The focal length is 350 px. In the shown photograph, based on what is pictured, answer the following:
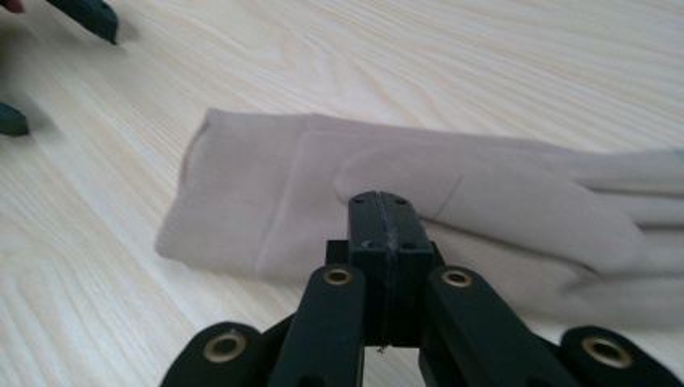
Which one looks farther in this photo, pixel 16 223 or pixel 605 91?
pixel 605 91

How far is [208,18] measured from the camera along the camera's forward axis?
239mm

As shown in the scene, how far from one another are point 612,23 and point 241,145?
0.231 meters

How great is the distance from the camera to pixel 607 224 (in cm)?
11.9

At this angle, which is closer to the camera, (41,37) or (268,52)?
(268,52)

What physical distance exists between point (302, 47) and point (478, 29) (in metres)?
0.109

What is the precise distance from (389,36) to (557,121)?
0.356ft

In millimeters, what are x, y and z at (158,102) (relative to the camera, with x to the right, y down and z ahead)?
(-104, -52, 200)

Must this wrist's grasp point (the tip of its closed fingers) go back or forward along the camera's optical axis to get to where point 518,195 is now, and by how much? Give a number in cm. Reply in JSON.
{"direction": "forward", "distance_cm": 1.9}

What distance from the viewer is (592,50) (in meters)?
0.201

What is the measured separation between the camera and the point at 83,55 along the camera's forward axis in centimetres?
22.8

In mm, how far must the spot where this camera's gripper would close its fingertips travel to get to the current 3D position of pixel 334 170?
56

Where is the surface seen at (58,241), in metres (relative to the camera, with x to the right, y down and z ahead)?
(-0.128, 0.022, 0.157)

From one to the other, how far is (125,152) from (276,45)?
0.353 feet

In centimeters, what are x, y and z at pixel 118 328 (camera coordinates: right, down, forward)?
(-8.7, 5.3, 13.5)

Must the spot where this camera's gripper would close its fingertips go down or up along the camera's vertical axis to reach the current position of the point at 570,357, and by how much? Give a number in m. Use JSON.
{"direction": "down", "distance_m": 0.019}

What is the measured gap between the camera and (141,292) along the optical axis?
142 mm

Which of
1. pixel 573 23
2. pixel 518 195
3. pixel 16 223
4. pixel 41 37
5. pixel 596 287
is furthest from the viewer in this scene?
pixel 41 37

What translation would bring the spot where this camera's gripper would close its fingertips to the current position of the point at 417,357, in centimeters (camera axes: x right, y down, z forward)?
(1.7, 4.9, 0.6)

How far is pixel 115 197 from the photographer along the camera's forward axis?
16.8cm

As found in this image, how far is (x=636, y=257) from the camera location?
111mm

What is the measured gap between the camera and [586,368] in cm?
5.1

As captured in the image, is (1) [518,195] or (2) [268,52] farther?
(2) [268,52]

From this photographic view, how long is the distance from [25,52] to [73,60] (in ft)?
0.133

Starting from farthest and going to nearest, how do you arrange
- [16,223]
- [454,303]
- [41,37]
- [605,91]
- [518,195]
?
[41,37] → [605,91] → [16,223] → [518,195] → [454,303]

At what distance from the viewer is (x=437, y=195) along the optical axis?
14.2 cm
